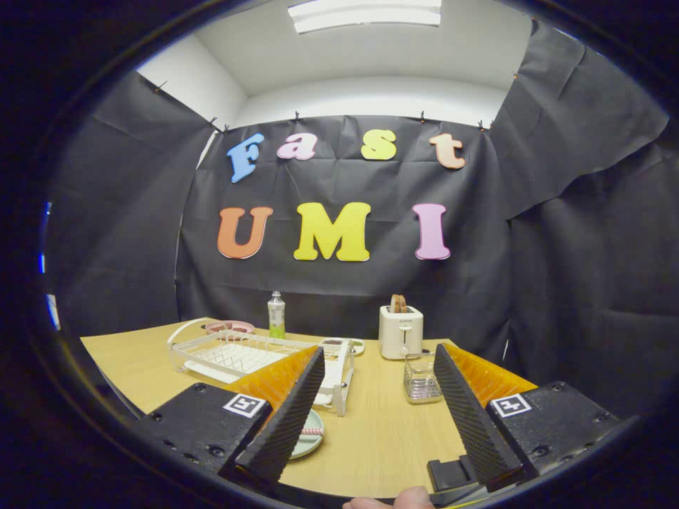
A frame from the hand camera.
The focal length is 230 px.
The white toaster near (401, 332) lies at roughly 60.1 centimetres from the camera.
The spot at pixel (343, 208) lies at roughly 100.7 centimetres from the camera.
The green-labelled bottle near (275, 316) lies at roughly 71.0 centimetres from the camera.
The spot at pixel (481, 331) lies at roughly 84.8 centimetres from the camera.
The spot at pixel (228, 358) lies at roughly 49.0 centimetres from the camera.
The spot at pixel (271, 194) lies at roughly 104.8 centimetres from the camera.
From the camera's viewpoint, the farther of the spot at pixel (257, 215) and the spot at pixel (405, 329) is the spot at pixel (257, 215).
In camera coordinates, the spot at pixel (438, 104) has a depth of 107.5 centimetres.
